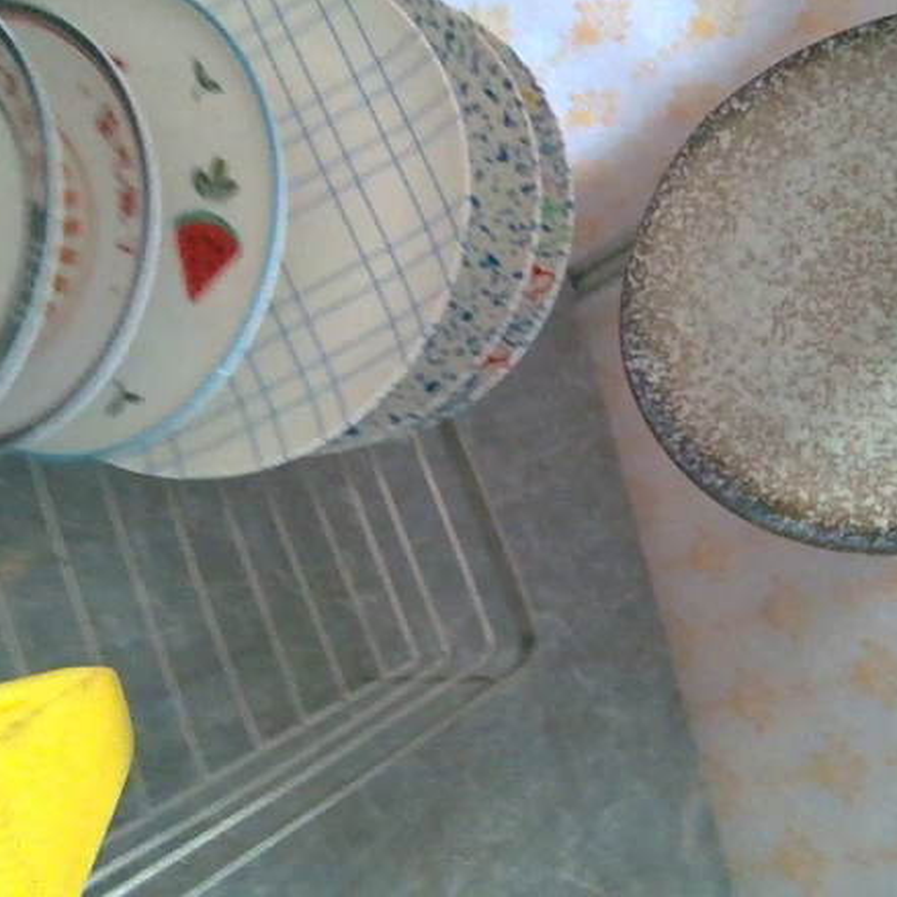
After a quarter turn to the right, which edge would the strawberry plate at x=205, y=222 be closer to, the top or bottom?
top
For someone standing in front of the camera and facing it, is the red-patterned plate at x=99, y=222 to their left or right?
right
